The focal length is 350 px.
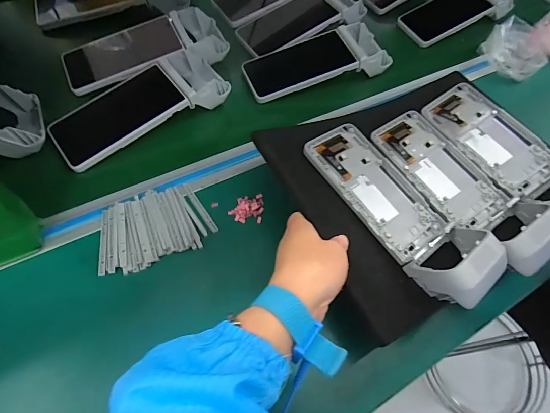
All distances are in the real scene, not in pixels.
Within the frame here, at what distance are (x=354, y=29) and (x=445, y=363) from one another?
43.30 inches

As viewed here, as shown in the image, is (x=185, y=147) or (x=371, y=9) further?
(x=371, y=9)

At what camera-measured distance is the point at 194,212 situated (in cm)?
40.4

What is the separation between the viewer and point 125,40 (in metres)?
0.746

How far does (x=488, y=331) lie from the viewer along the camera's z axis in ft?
3.499

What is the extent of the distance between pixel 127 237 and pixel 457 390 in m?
1.202

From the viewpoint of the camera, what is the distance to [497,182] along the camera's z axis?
0.407 m

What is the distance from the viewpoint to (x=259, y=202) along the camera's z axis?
422 mm

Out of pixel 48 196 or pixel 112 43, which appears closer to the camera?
pixel 48 196

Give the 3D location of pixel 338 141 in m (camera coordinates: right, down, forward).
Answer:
(0.073, -0.074, 0.397)

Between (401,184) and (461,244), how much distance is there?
9.0cm

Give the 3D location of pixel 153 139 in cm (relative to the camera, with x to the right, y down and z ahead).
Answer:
(-16.3, -9.0, 47.3)

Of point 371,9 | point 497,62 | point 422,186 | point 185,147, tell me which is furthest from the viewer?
point 371,9

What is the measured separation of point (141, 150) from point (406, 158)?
0.340m

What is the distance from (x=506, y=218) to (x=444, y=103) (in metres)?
0.171

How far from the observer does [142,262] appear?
368mm

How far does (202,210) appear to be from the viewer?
1.339 ft

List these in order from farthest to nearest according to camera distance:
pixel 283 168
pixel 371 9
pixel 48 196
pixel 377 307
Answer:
pixel 371 9, pixel 48 196, pixel 283 168, pixel 377 307

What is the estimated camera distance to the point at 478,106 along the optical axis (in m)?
0.455

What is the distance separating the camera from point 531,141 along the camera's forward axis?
42.6cm

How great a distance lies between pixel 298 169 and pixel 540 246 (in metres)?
0.250

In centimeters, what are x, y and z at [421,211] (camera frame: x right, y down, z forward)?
(16.0, 0.6, 37.6)

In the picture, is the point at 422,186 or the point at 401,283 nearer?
the point at 401,283
